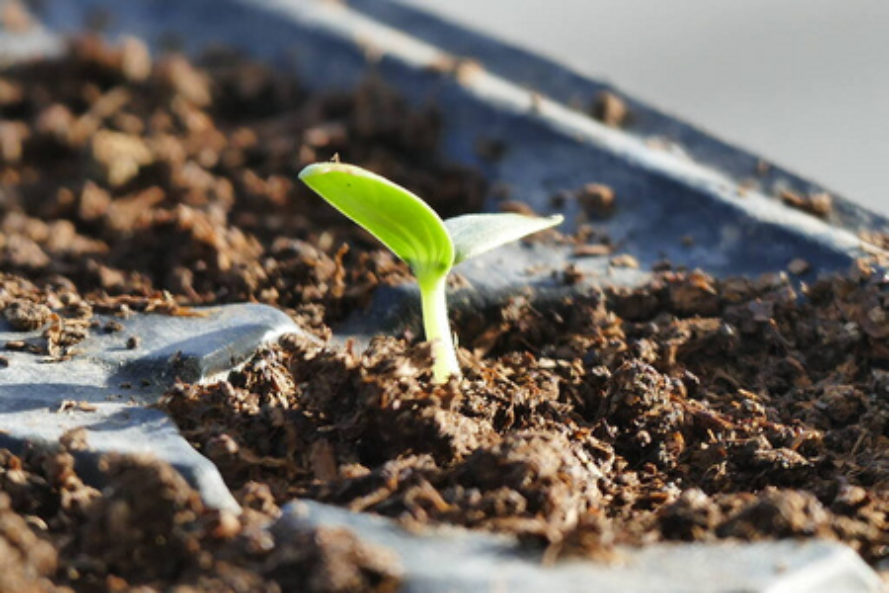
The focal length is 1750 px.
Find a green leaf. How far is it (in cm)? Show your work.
Location: (386, 214)
Edges: (311, 165), (453, 261)
Size in the image = sqrt((453 - 311)^2 + (261 - 165)^2) = 171 px
True size: about 2.1 cm
Distance from the camera = focal length * true size / size in the image = 1750 * 2.1 / 171 = 21.5 cm
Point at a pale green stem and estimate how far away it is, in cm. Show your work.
Location: (439, 327)
Edges: (431, 275), (445, 382)
Size in the image = sqrt((445 - 431)^2 + (382 - 275)^2) = 108 px
True size: about 1.4 cm
Distance from the camera = focal length * true size / size in the image = 1750 * 1.4 / 108 = 22.7 cm
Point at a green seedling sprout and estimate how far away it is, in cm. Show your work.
Location: (419, 240)
Edges: (317, 163), (453, 265)
Size in the image = sqrt((453 - 317)^2 + (265 - 163)^2) = 170 px
True size: about 2.1 cm
Distance from the camera = focal length * true size / size in the image = 1750 * 2.1 / 170 = 21.6 cm
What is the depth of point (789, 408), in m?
0.227
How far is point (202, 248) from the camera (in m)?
0.264
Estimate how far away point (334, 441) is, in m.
0.207
